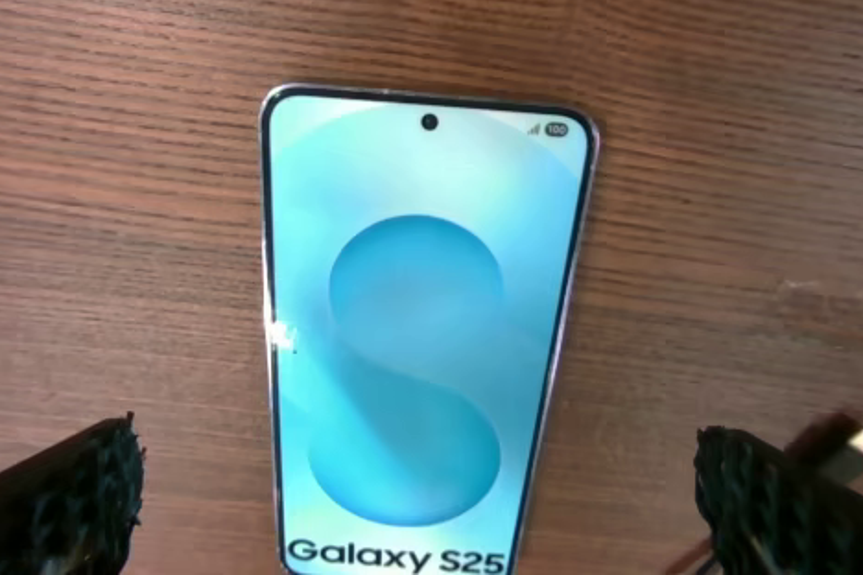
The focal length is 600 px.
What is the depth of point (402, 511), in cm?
16.9
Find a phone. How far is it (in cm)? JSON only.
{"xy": [426, 187], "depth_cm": 12.9}
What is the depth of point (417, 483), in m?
0.17
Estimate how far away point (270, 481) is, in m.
0.17
